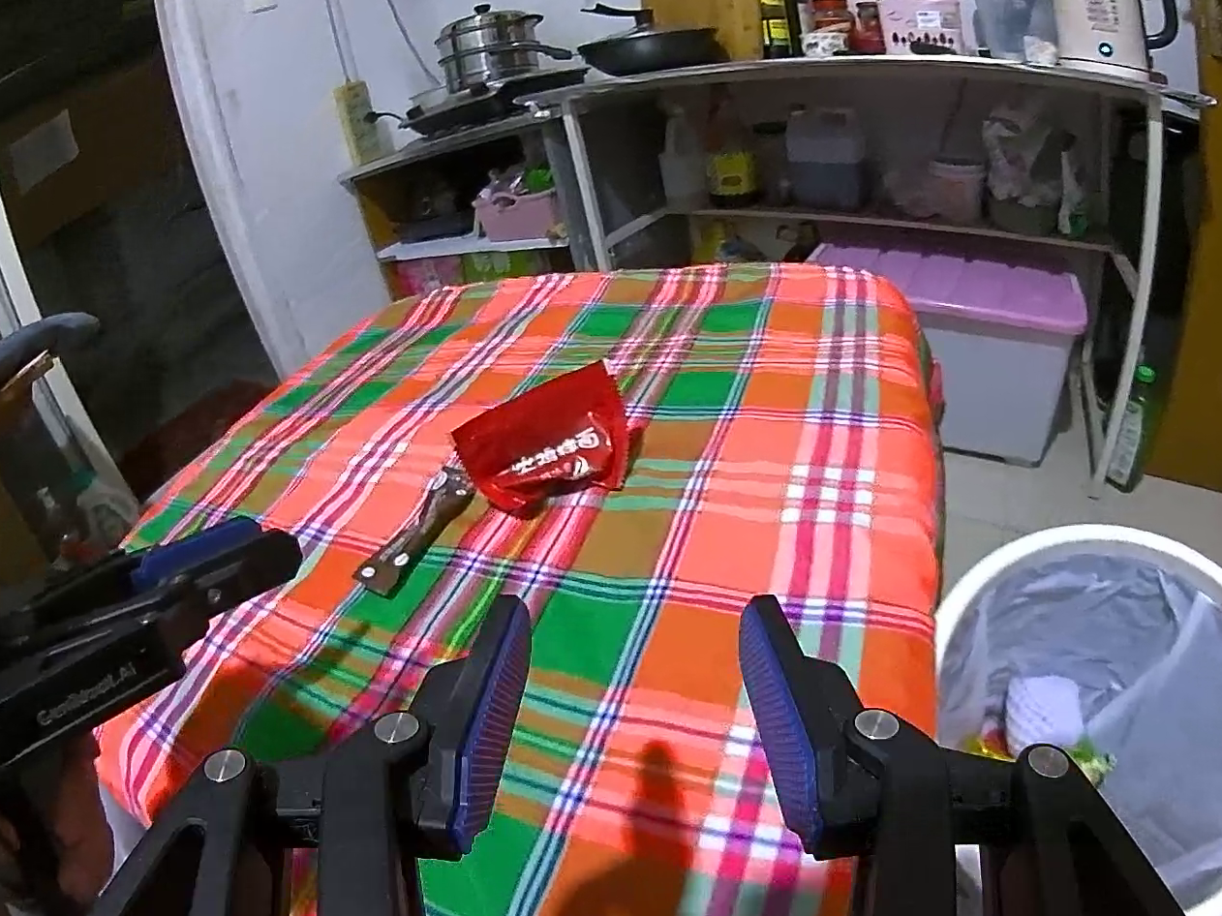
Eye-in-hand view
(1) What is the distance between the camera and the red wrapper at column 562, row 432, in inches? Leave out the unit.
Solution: 13.0
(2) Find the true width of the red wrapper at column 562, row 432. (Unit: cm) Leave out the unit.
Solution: 5.4
